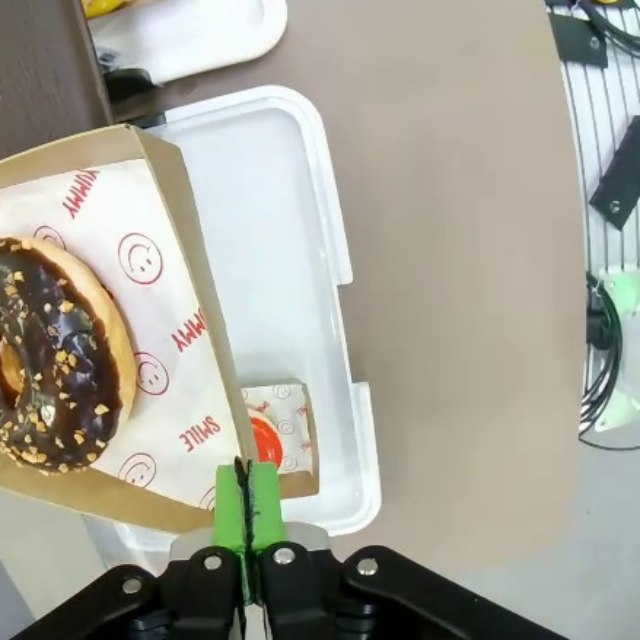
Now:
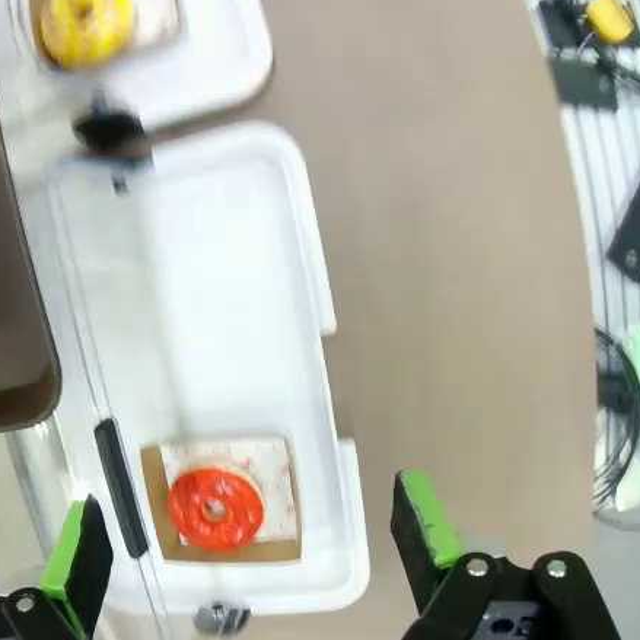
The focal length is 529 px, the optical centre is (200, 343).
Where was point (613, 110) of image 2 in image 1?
[602, 66]
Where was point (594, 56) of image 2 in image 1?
[586, 14]
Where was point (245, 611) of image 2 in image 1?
hidden
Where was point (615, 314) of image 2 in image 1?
[597, 256]
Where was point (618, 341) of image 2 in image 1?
[600, 281]
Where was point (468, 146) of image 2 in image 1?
[477, 107]
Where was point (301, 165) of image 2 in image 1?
[320, 124]
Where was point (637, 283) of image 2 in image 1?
[619, 230]
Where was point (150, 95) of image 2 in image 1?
[162, 49]
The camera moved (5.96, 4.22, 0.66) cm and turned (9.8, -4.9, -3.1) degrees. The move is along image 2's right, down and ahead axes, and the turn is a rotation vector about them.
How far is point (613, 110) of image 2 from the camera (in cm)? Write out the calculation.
Same point in image 1: (602, 66)
Lens distortion: too large to triangulate
Depth ≈ 44.9 cm
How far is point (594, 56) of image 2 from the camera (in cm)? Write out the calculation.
Same point in image 1: (586, 14)
Lens distortion: too large to triangulate
Depth ≈ 43.2 cm
